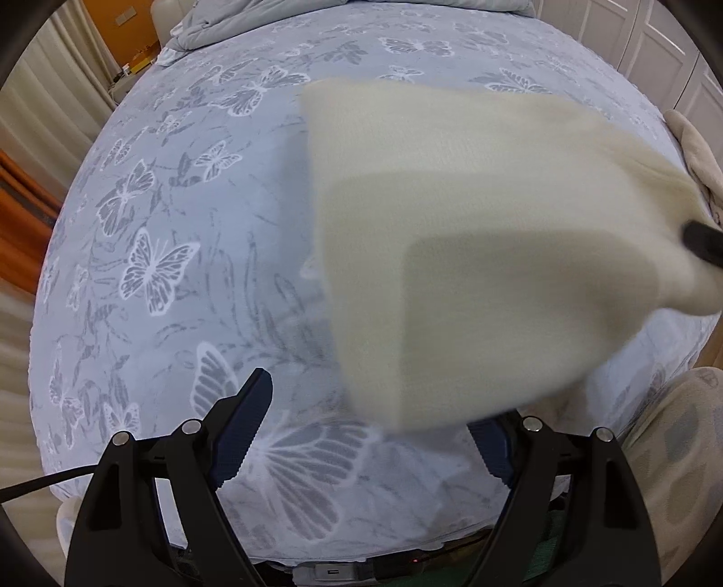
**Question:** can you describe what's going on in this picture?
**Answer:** a piece of cream fabric is being held up over a bed with a pale blue-grey butterfly-print cover. two dark gripper fingers reach in from the bottom edge. there are cream and orange curtains on the left and white panelled doors at the top right.

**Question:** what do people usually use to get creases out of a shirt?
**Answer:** an iron or a steamer

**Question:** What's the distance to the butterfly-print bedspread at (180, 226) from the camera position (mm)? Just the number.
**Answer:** 237

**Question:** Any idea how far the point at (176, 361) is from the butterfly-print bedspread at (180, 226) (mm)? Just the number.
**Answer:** 138

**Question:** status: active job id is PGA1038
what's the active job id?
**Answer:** the active job id is PGA1038.

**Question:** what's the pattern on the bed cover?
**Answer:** it has white and grey butterflies with leafy stems.

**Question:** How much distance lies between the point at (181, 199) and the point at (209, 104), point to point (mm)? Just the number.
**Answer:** 229

